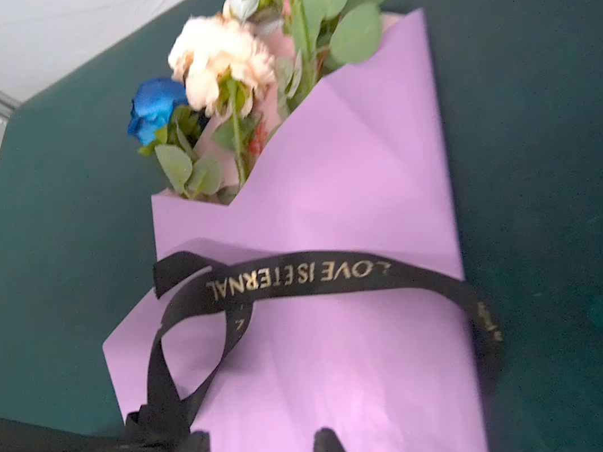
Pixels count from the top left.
Operator: What depth does the camera see the spot at pixel column 61, row 257 at, in centimeters? Write numbers in words.
Robot: Forty-three centimetres
Operator: What's the z-distance of the spot at pixel column 354, row 47 from the camera, in centimeters? Write numbers in words.
Robot: Twenty-six centimetres
Operator: Taking the spot at pixel column 297, row 414 as the closer one, how much farther is the spot at pixel column 56, row 79, in centimeters? Write numbers in words.
Robot: Thirty-eight centimetres
Operator: How far from the camera would you say the spot at pixel column 70, row 80 is, in centimeters? Write numbers in words.
Robot: Fifty-seven centimetres
